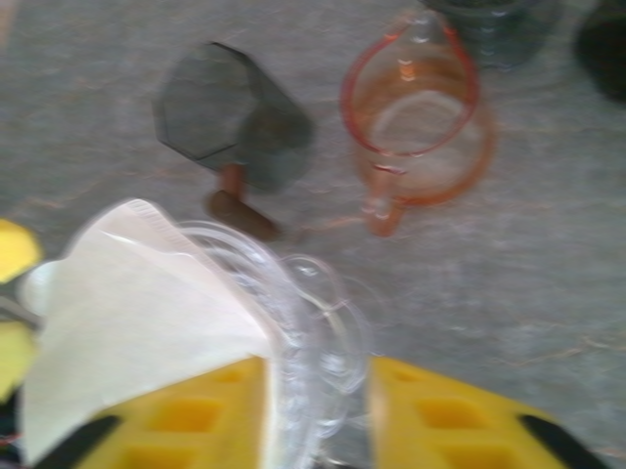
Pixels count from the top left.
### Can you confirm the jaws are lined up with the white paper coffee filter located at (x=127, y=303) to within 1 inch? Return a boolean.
False

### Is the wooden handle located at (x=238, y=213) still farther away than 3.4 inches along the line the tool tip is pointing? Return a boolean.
True

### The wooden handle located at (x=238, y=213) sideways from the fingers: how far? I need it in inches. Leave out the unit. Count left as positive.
+2.1

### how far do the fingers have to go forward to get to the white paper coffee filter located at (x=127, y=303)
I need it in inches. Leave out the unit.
1.3

